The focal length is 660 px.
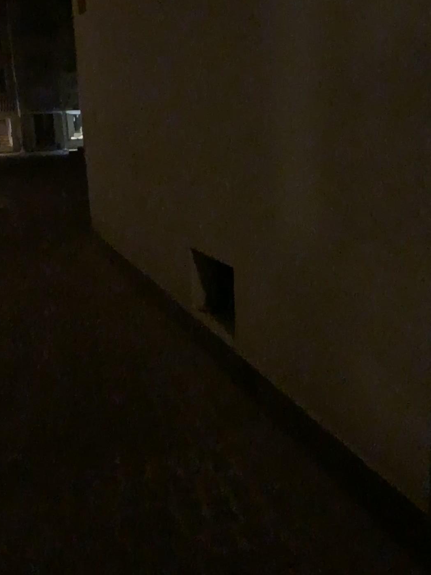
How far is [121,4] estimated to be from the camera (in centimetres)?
448

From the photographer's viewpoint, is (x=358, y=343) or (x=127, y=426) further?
(x=127, y=426)

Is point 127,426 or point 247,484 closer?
point 247,484

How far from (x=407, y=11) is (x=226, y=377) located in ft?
6.81

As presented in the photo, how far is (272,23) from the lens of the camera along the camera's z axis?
8.18 ft

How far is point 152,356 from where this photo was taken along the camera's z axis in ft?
12.1

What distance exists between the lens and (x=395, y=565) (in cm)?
207

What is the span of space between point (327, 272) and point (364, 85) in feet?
2.23

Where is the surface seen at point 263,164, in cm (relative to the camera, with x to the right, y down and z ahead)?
(20, -52, 275)

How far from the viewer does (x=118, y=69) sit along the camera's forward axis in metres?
4.77

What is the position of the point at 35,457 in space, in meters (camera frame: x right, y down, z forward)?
(-0.74, 0.70, 2.72)

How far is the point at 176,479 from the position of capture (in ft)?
8.31

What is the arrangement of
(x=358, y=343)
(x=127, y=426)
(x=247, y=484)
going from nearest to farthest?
(x=358, y=343) < (x=247, y=484) < (x=127, y=426)

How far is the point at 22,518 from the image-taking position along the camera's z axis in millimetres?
2332

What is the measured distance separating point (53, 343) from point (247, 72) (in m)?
2.05

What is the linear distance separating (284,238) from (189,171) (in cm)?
114

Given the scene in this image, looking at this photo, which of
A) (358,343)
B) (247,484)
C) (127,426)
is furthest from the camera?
(127,426)

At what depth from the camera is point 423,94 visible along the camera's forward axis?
1770 mm

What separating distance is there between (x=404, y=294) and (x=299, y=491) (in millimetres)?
898

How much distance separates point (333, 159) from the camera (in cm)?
222

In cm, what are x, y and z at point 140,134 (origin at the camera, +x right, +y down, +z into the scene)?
(-51, -104, 440)

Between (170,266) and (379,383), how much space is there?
2.19 meters
